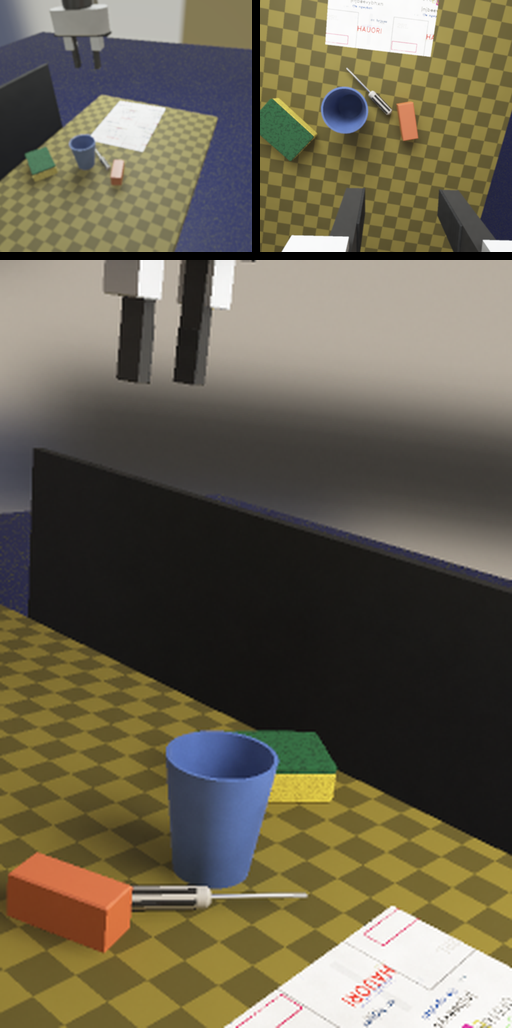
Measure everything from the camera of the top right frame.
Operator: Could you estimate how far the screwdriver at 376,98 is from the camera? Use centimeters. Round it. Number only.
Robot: 42
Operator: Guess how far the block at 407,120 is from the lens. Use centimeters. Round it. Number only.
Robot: 42
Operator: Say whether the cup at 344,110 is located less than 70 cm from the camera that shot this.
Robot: yes
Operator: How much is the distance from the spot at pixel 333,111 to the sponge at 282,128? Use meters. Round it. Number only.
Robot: 0.11
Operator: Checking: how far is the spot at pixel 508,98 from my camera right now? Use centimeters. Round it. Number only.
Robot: 45
